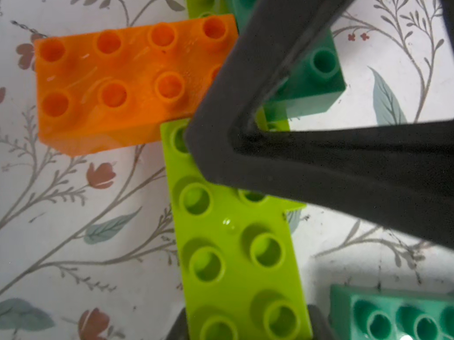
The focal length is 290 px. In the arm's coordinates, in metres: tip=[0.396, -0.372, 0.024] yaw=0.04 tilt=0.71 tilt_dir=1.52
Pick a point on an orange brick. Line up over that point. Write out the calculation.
Orange brick: at (119, 82)
Going straight down, the gripper lands at: (255, 320)
Gap right in the picture ≈ -0.044 m
Gap up in the picture ≈ 0.070 m
Picture right, in the arm's axes = (cos(yaw), sin(yaw)) = (cos(0.04), sin(0.04)) = (0.999, 0.040)
Picture up, in the arm's axes = (-sin(yaw), cos(yaw)) = (-0.040, 0.999)
Move = gap right * picture right + gap up * picture up = -0.044 * (0.999, 0.040) + 0.070 * (-0.040, 0.999) = (-0.047, 0.068) m
New position = tip + move = (0.396, -0.372) + (-0.047, 0.068) = (0.349, -0.304) m
Length of the move = sqrt((-0.047)^2 + 0.068^2) = 0.083 m
Already lined up (within 0.02 m)? 0.083 >= 0.02, so no
